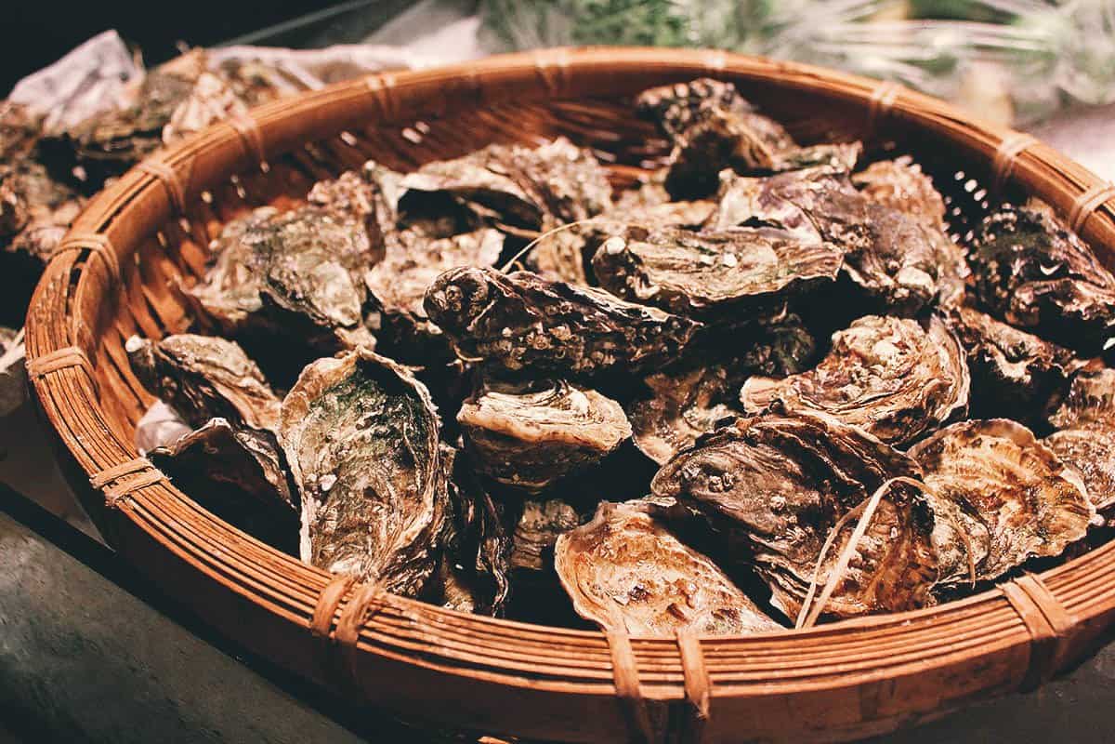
Of the grey oyster shell at (814, 503) and the rattan binding strip at (1039, 626), the more remote from the camera is the grey oyster shell.
Measured across, the grey oyster shell at (814, 503) comes to seventy-one millimetres.
